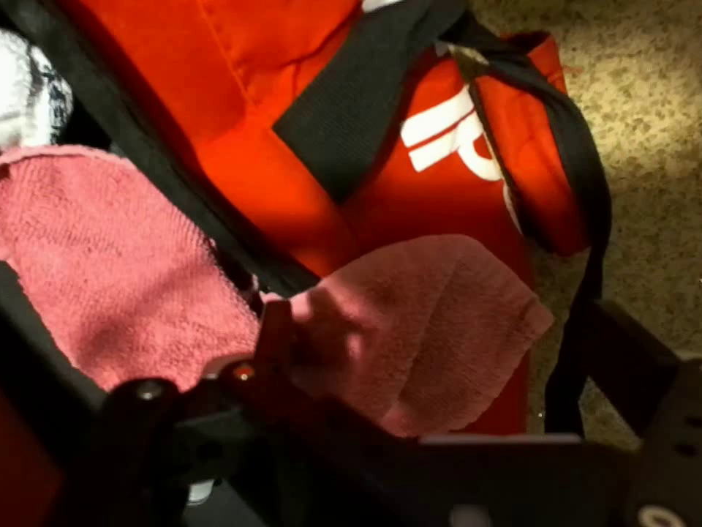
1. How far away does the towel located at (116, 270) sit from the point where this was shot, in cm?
22.1
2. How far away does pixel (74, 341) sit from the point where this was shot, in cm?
22.3
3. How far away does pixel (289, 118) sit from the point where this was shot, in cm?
17.0
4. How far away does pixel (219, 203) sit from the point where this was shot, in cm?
16.8
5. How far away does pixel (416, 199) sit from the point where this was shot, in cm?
21.4
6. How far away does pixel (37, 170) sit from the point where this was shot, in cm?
22.5
